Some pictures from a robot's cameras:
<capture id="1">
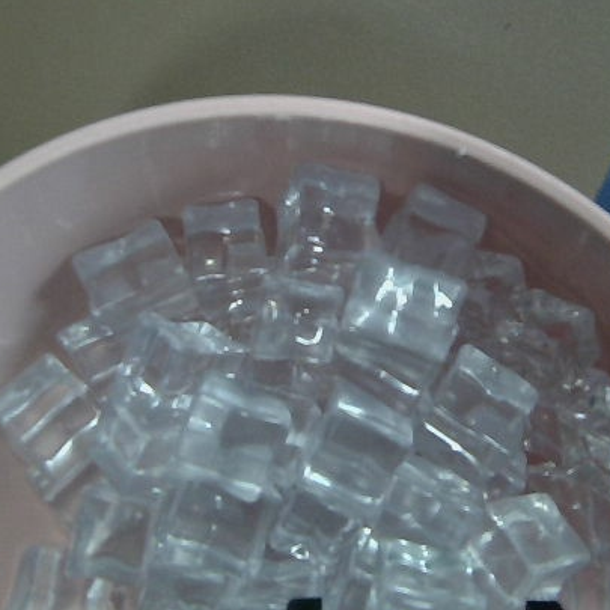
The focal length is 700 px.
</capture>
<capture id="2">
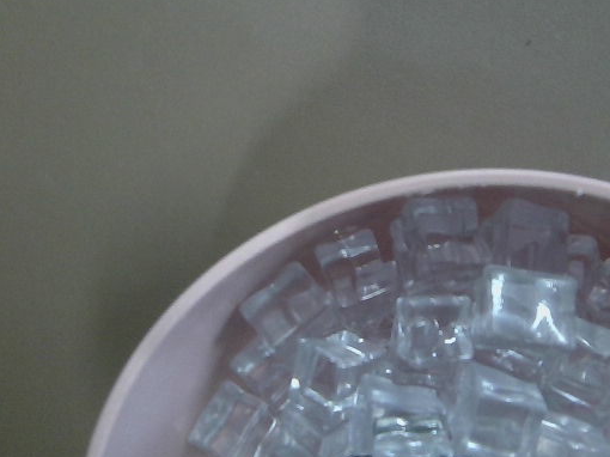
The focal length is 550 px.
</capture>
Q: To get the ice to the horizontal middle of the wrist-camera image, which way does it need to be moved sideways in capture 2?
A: Left
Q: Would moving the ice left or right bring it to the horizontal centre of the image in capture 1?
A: Right
